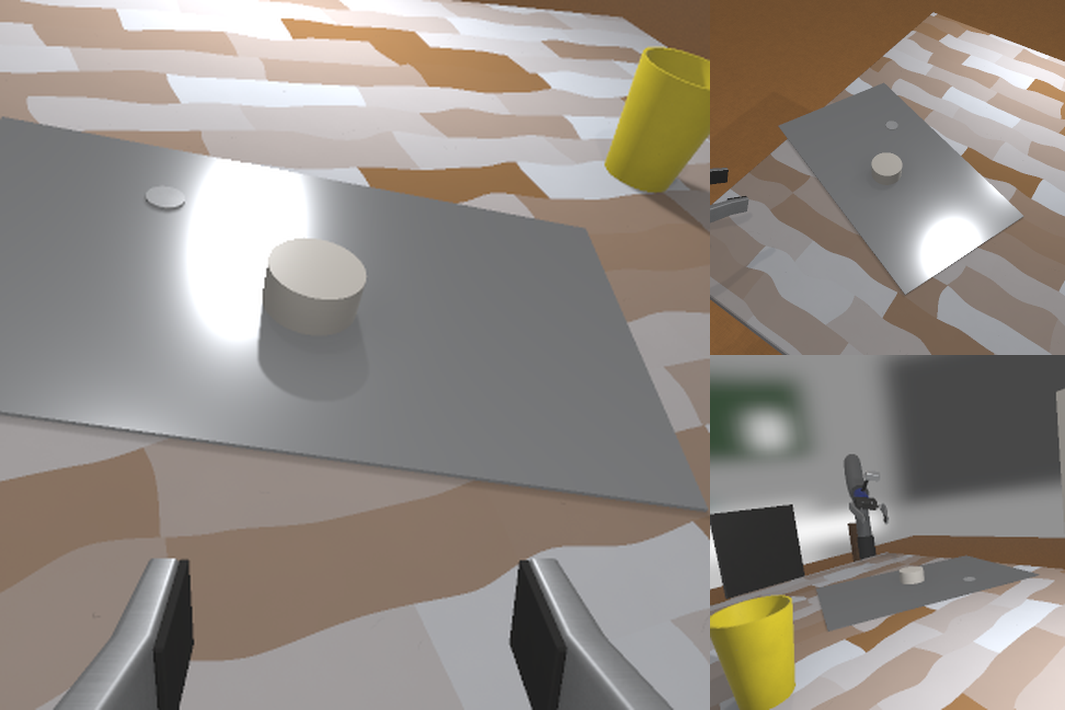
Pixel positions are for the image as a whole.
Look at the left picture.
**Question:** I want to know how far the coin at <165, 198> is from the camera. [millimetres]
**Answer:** About 479 millimetres.

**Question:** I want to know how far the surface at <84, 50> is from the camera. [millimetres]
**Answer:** About 621 millimetres.

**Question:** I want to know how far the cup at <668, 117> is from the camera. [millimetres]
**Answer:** About 609 millimetres.

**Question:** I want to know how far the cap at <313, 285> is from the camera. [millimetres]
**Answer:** About 406 millimetres.

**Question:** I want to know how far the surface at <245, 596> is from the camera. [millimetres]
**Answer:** About 296 millimetres.

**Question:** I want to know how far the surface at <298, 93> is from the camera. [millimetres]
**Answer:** About 652 millimetres.

